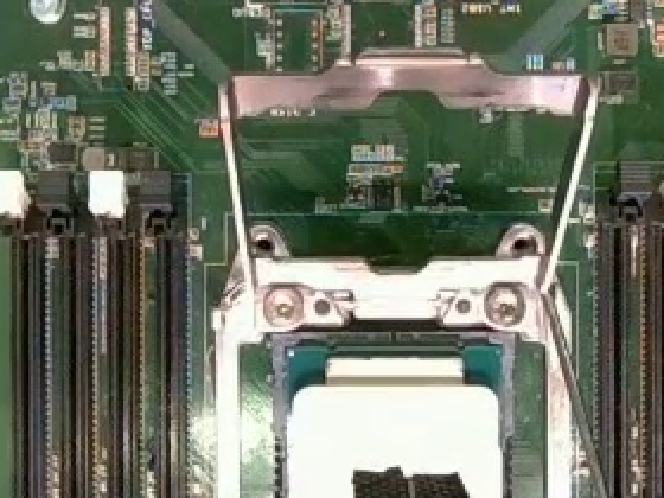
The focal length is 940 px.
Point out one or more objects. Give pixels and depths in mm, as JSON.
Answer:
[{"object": "cpu", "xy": [352, 425], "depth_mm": 198}]

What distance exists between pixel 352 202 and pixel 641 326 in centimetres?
6.7

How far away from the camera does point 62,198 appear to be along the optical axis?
186 mm

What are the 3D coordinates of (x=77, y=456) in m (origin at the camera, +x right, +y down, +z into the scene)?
(-0.054, 0.044, 0.207)

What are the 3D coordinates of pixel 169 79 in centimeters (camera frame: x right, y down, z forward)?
(-3.5, -3.7, 20.1)

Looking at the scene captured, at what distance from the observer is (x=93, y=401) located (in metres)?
0.206

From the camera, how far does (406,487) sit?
0.159 m

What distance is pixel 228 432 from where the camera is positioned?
20.6 centimetres

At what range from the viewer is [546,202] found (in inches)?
7.93

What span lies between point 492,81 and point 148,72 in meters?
0.074

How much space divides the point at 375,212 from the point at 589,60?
56 millimetres

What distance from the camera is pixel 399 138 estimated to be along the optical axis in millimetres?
201

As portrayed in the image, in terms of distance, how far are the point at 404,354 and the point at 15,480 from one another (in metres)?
0.087

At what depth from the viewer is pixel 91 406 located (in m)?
0.206

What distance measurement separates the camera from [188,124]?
0.661ft
